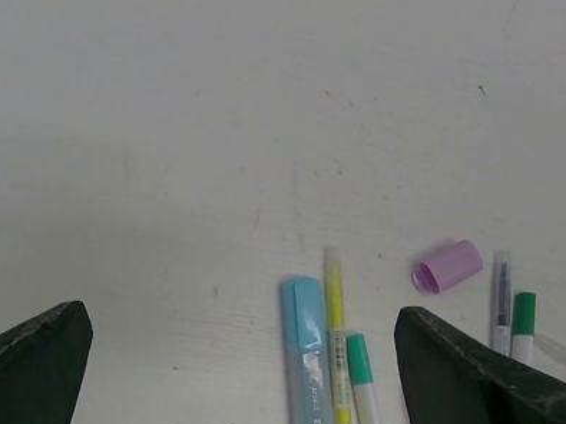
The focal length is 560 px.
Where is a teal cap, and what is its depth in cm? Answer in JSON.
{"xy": [358, 357], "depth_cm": 34.6}
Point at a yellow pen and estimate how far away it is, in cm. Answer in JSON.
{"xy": [333, 259], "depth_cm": 36.4}
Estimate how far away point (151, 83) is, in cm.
37.3
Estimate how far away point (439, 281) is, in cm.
36.0
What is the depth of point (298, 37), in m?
0.407
